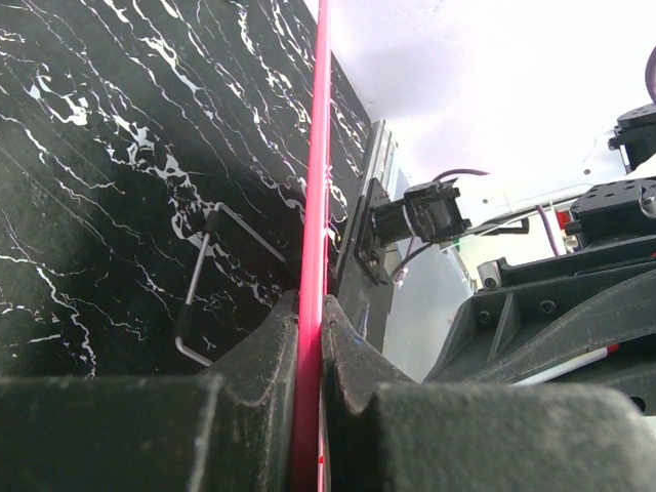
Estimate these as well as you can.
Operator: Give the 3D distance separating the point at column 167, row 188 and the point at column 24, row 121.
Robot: 11.0cm.
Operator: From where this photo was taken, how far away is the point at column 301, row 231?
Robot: 52.2cm.
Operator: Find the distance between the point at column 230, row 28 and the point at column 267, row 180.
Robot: 18.4cm.
